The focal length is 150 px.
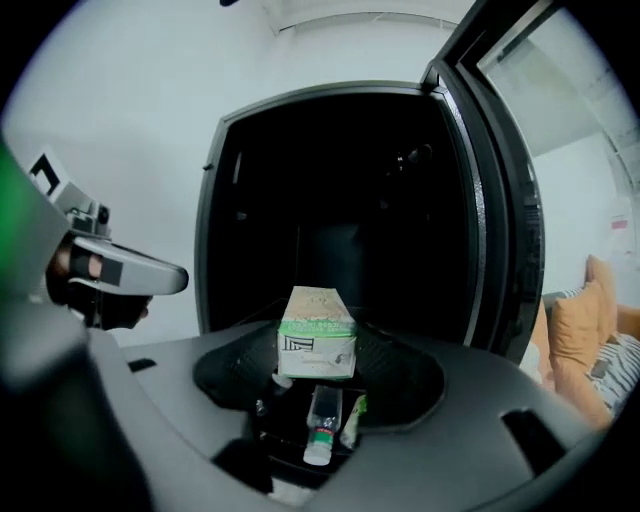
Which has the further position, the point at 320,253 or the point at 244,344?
the point at 320,253

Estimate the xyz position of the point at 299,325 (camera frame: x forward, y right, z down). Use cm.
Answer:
(9.5, -1.3, 5.0)

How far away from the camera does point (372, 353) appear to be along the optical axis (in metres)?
0.073

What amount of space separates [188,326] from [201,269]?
0.473 metres

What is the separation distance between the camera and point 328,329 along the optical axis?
93 mm

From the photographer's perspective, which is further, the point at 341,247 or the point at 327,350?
the point at 341,247

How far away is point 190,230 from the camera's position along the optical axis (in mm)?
461

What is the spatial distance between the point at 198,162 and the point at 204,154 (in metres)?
0.049

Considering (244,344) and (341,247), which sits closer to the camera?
(244,344)

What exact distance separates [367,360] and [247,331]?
0.227ft

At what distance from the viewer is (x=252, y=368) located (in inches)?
2.47

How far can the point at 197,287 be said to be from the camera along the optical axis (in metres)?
0.196

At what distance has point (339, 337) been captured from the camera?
89 millimetres

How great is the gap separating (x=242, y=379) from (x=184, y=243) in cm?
60.1

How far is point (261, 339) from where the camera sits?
0.238ft

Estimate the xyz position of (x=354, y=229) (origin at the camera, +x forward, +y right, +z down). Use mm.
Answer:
(447, 105, -65)

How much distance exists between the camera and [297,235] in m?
0.483

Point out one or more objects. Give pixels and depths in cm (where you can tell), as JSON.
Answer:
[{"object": "white cap", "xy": [317, 455]}, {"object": "carton", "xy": [317, 335], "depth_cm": 8.9}]
